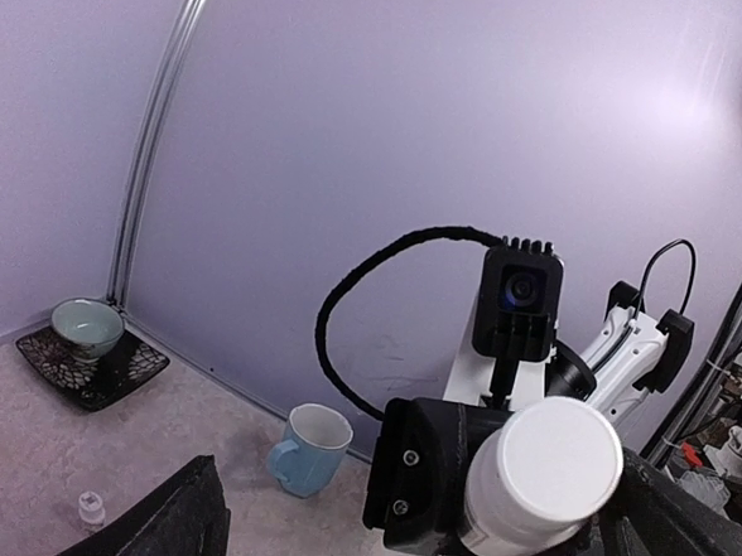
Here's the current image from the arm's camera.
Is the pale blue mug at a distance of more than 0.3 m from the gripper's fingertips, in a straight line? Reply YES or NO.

YES

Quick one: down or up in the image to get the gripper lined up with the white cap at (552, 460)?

up

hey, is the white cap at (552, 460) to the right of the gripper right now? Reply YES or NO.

YES

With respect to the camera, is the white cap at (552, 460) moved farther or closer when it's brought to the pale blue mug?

farther

